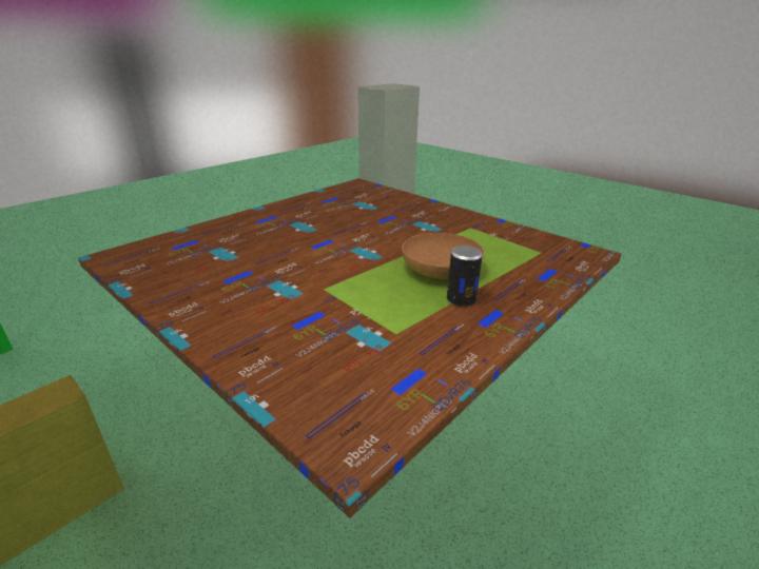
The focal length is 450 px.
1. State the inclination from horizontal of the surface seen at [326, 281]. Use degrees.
0
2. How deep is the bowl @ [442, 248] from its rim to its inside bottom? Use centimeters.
6
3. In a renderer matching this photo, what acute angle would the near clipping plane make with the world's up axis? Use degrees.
29
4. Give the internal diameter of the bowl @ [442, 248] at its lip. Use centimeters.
20
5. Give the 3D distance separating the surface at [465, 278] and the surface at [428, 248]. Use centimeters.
27
